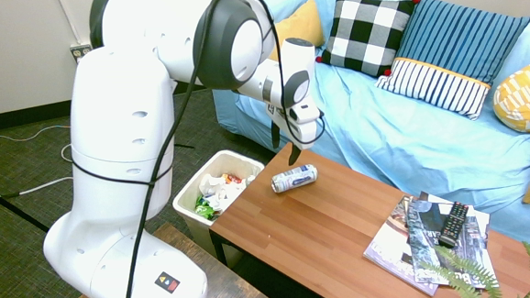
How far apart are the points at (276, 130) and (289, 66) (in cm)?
27.9
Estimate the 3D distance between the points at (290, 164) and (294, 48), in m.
0.339
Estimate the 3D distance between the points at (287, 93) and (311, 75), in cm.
12.4
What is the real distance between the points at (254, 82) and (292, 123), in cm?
18.6
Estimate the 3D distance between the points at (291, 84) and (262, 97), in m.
0.074
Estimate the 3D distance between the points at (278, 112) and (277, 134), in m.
0.087
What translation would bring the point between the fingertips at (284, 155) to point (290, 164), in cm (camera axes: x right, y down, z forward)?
1.5, 2.7, -3.8
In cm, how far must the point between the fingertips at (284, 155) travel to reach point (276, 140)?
5.0
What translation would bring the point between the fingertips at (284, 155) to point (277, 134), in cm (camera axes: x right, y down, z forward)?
-2.1, -6.1, -1.1
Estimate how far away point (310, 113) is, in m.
0.899
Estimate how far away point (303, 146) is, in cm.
93.2
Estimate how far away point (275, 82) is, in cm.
78.7
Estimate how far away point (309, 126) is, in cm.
91.1
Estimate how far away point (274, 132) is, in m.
1.063
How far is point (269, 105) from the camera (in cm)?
103.1
